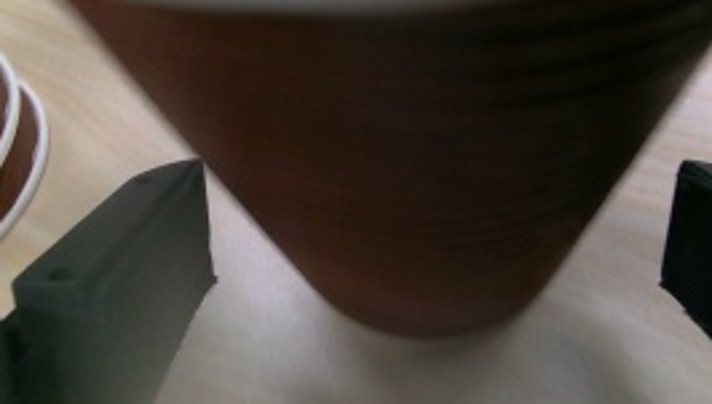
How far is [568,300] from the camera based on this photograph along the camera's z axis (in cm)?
13.0

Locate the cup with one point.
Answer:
[421, 143]

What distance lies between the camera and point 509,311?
0.122 m

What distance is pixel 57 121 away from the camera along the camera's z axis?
18.0cm

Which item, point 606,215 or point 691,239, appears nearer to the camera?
point 691,239

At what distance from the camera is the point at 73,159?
171 millimetres

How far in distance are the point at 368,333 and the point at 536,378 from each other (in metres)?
0.037

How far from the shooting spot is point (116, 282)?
0.069m

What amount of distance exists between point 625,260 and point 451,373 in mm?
48

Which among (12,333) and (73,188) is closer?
(12,333)

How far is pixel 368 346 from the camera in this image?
0.131 m

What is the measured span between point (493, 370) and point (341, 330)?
0.034m

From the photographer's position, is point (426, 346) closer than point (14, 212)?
Yes

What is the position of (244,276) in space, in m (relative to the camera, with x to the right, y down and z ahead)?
(-0.027, 0.018, 0.144)

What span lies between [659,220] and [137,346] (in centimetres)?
11.8

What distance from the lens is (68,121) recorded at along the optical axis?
0.589 ft

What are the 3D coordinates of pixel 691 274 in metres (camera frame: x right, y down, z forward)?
(0.051, 0.011, 0.087)

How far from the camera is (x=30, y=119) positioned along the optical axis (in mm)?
170
